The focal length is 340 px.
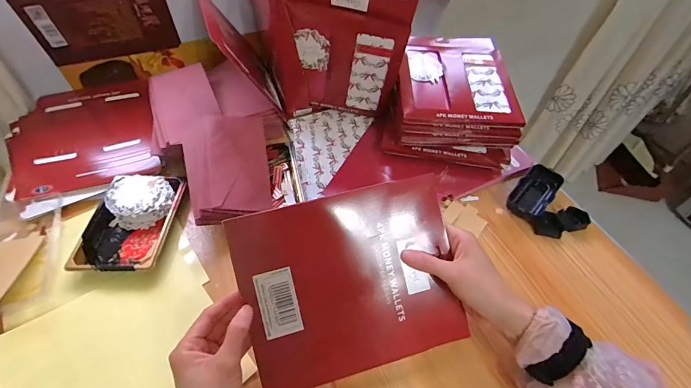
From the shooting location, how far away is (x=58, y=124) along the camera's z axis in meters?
0.62

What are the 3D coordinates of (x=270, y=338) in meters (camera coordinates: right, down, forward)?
(-0.079, 0.153, 0.363)

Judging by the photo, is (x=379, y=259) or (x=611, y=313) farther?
(x=611, y=313)

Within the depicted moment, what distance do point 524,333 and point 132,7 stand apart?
817 mm

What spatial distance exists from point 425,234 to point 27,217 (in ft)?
1.85

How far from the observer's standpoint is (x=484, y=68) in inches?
23.79

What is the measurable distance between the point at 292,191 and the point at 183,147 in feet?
0.58

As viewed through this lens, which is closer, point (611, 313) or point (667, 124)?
point (611, 313)

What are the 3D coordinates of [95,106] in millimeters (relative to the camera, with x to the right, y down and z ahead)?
(-471, -165, 649)

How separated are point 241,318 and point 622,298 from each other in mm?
479

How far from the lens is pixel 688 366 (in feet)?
1.29

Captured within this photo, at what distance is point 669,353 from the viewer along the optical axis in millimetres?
405

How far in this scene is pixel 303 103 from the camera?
25.88 inches

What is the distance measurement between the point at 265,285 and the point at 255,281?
0.01 m

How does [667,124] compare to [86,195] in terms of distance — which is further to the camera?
[667,124]

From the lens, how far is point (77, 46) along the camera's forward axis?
657mm

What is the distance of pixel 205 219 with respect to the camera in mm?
466

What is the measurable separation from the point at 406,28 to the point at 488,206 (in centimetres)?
30.3

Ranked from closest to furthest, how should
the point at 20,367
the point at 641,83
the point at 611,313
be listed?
the point at 20,367 → the point at 611,313 → the point at 641,83

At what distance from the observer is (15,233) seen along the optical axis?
49.8 centimetres

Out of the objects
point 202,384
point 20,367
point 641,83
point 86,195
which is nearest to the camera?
point 202,384

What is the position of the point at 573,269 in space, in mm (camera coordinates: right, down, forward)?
(318, 105, 477)

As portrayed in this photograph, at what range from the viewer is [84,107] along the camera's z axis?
648mm
